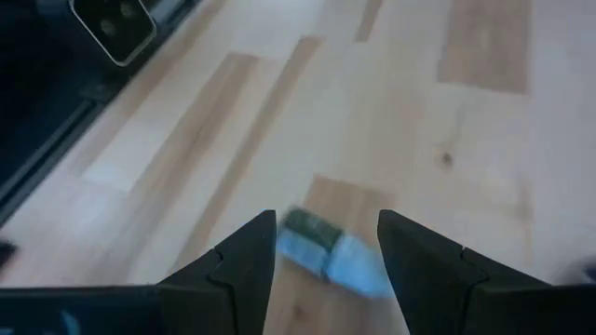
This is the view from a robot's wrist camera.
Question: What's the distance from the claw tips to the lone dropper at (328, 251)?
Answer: The fingertips are 0.011 m from the lone dropper at (328, 251).

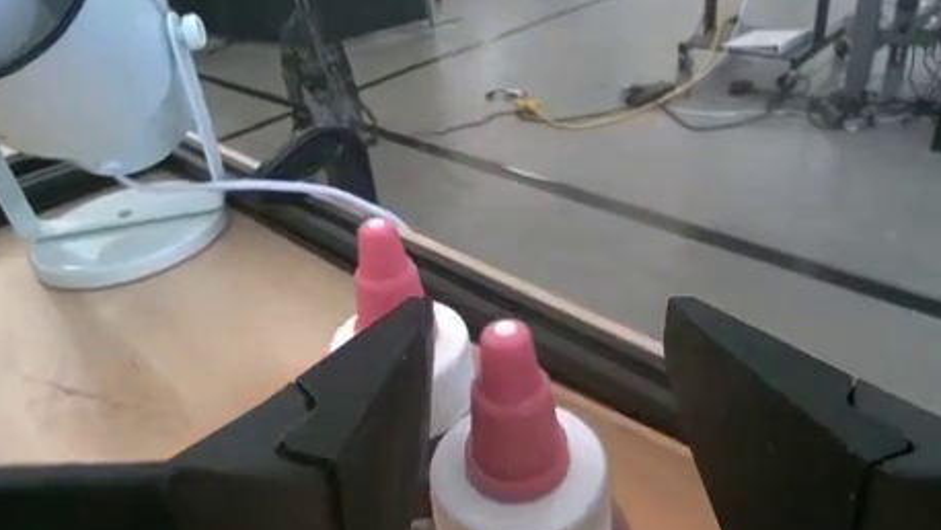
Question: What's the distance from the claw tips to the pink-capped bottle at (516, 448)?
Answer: The fingertips are 0.024 m from the pink-capped bottle at (516, 448).

